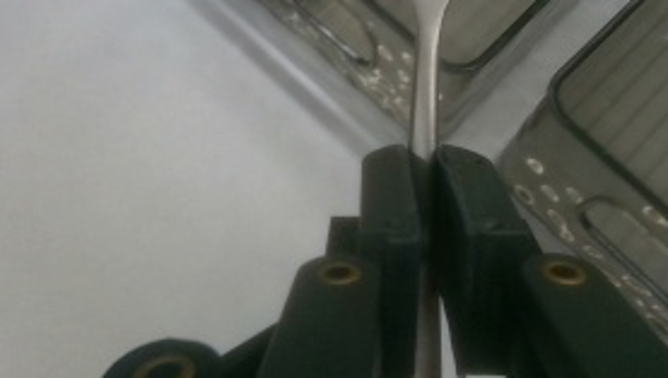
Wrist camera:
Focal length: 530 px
How far off is the spot at [391, 280] from whoever took this picture?
Answer:
~75 millimetres.
How far off is the spot at [423, 362] from whoever took this picture?
Answer:
~90 millimetres.
How far off is the spot at [283, 273] from whoever took this picture?
Answer:
~214 millimetres.
How far off is the spot at [100, 97] from whoever took this picture?
Answer:
~236 millimetres.
How far off is the spot at [488, 150] from whoever took this picture?
Answer:
~220 millimetres.
How far off is the spot at [223, 167] from whoever took this picture?
Answer:
~225 millimetres.
Could you check if the spot at [230, 369] is closer to the camera than 100 millimetres?
Answer:
Yes.
How far are the spot at [223, 167] and the spot at [391, 280] from each other?
Answer:
~161 millimetres.
